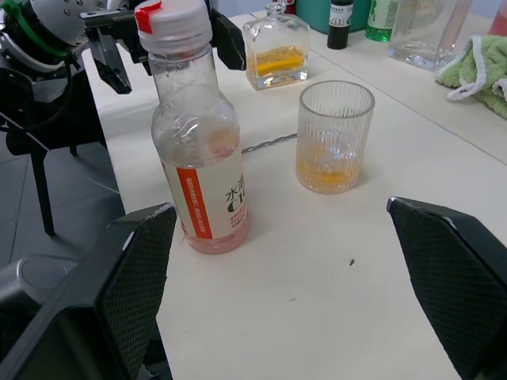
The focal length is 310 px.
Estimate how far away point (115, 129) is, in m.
0.425
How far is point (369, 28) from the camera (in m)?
0.597
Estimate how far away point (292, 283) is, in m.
0.256
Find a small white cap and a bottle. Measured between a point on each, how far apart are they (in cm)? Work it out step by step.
Small white cap: pixel (171, 25), depth ≈ 15.6 cm
Bottle: pixel (194, 127), depth ≈ 19.7 cm
Difference in the image plane ≈ 4.4 cm
Depth difference = 19.7 - 15.6 = 4.1 cm
Straight-line distance = √(difference in the image plane² + depth difference²) = √(4.4² + 4.1²) = 6.0 cm
